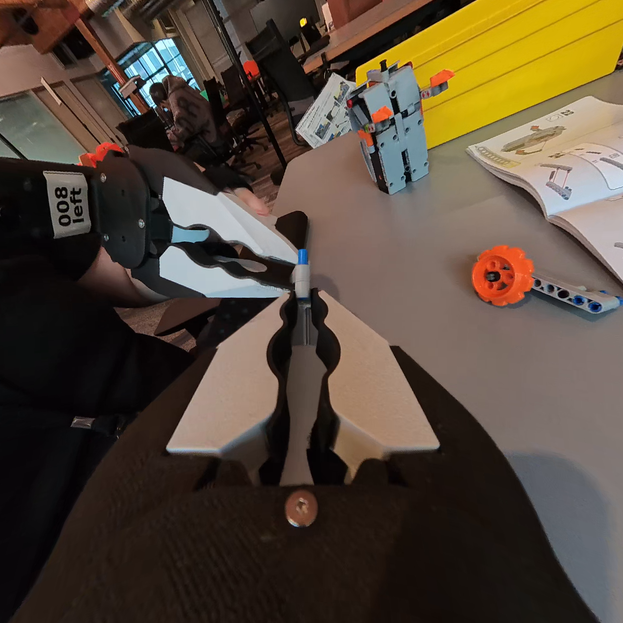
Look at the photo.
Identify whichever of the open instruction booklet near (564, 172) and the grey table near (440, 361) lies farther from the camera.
The open instruction booklet
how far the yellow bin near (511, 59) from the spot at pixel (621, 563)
0.453 metres
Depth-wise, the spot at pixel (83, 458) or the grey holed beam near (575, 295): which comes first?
The grey holed beam near (575, 295)
